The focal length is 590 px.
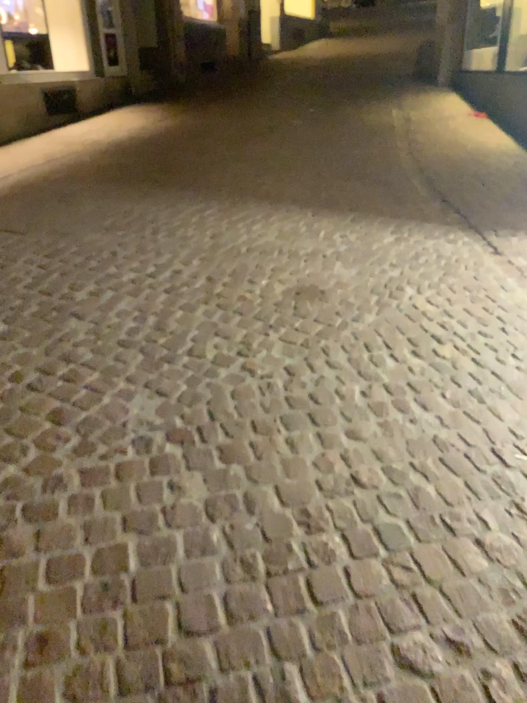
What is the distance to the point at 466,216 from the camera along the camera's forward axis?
4.13 meters

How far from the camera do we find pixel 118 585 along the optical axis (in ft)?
4.68

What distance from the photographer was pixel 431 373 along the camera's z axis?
2.33m

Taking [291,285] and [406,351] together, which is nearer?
[406,351]

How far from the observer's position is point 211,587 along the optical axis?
56.6 inches

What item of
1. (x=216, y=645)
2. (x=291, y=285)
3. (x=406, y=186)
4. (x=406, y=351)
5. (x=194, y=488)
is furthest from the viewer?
(x=406, y=186)

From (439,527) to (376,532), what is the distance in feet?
0.61

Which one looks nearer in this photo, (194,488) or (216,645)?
(216,645)

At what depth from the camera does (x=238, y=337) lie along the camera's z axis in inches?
98.3

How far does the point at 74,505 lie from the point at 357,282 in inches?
75.8

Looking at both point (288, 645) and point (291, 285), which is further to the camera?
point (291, 285)

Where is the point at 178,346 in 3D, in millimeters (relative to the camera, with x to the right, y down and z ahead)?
(-344, 9, 2414)

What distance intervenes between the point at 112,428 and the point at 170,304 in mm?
936

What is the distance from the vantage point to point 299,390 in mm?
2178

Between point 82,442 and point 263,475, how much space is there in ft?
1.92

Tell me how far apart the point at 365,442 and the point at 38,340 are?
4.53 ft

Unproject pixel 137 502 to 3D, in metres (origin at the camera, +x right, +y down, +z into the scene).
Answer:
(-0.35, 0.45, 1.66)

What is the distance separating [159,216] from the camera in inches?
152

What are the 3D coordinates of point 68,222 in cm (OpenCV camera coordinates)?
(-123, -77, 375)

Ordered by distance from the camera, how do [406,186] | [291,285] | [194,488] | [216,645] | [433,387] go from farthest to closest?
[406,186]
[291,285]
[433,387]
[194,488]
[216,645]

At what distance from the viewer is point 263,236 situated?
3.63m

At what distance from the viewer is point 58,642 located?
1294 millimetres

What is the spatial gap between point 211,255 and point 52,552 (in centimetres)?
211
